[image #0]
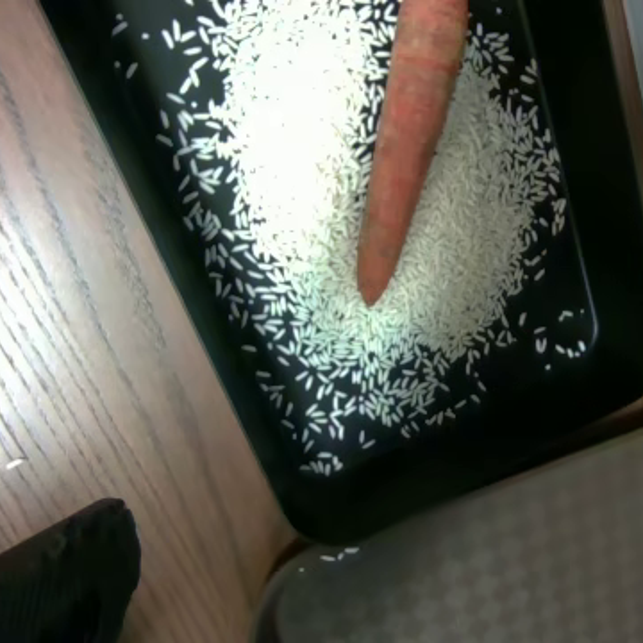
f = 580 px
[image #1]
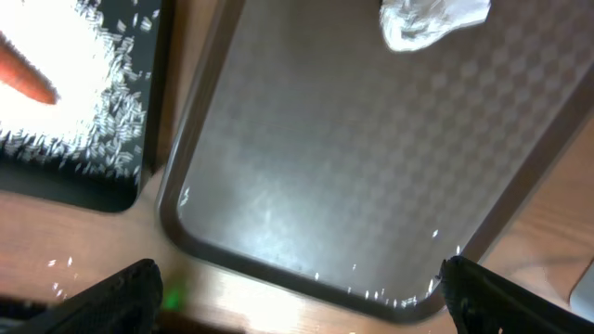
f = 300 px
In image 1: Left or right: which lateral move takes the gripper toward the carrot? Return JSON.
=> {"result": "left"}
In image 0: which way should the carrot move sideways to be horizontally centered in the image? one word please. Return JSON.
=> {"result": "left"}
